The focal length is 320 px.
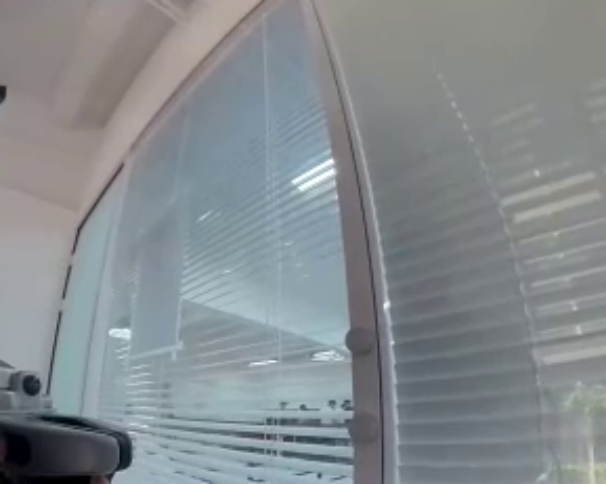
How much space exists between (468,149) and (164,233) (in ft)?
2.36

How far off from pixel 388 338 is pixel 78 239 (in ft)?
6.40

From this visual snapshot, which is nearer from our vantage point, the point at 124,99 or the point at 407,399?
the point at 407,399

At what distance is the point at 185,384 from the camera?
20.93 inches

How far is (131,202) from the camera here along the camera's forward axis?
3.551ft

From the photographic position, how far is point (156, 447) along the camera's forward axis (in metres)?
0.51

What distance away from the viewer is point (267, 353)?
446mm

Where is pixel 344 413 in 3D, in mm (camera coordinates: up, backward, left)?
(-190, -327, -54)

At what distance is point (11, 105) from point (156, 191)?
1.98m

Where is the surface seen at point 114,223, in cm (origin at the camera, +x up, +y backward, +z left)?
(10.6, -113.7, 72.7)

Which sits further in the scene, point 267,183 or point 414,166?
point 267,183

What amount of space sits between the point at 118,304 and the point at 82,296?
0.52m

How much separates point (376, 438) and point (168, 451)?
0.45 meters

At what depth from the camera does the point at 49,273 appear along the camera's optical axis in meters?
1.54

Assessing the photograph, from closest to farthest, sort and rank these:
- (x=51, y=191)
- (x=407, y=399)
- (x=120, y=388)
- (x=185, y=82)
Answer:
(x=407, y=399) → (x=120, y=388) → (x=185, y=82) → (x=51, y=191)

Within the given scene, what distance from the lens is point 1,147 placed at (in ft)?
5.20

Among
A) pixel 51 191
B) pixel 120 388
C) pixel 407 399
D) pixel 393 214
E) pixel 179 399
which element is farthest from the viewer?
pixel 51 191

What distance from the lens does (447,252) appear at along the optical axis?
12.73 inches

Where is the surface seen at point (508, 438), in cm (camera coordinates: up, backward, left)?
(-14.6, -21.2, -17.7)

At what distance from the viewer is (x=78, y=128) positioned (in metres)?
2.11

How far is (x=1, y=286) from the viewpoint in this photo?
1292mm

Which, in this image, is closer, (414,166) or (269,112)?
(414,166)

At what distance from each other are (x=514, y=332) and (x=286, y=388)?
0.28m
